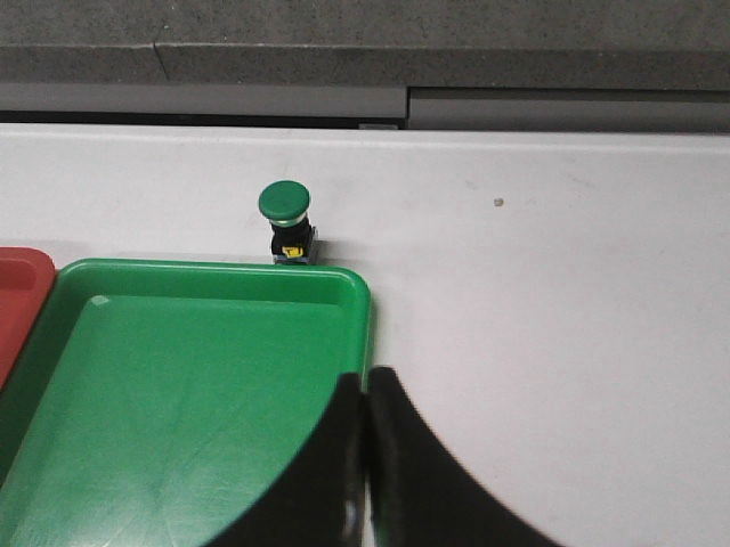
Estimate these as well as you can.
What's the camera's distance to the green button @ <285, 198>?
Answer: Approx. 40.8 cm
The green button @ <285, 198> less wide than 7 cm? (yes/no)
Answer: Yes
